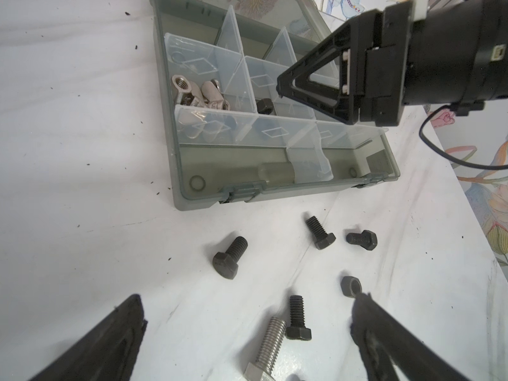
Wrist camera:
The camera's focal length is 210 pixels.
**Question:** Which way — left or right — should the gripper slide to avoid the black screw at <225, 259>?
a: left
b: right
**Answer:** b

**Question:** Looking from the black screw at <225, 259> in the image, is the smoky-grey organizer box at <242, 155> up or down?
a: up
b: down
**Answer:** a

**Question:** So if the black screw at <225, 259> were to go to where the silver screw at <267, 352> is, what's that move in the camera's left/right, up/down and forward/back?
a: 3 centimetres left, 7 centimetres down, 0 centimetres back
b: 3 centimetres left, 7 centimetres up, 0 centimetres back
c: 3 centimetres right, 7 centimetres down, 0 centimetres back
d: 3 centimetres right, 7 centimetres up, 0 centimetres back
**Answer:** c

